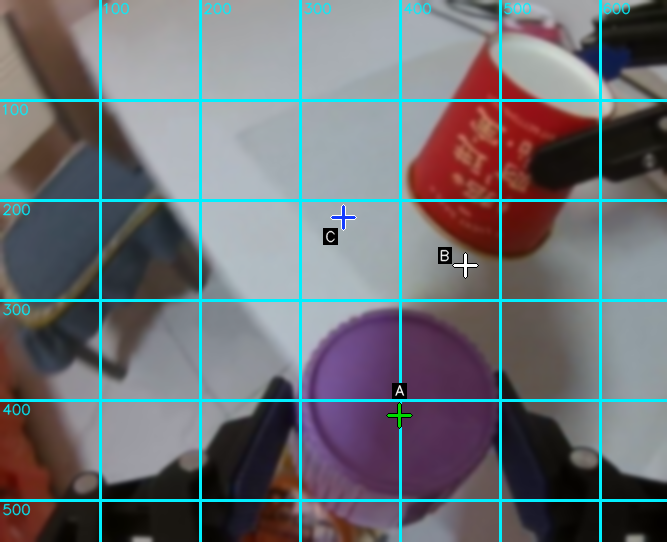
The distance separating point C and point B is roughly 97 millimetres.
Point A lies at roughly 86 millimetres from the camera.
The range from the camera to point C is 289 millimetres.
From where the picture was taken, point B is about 262 millimetres away.
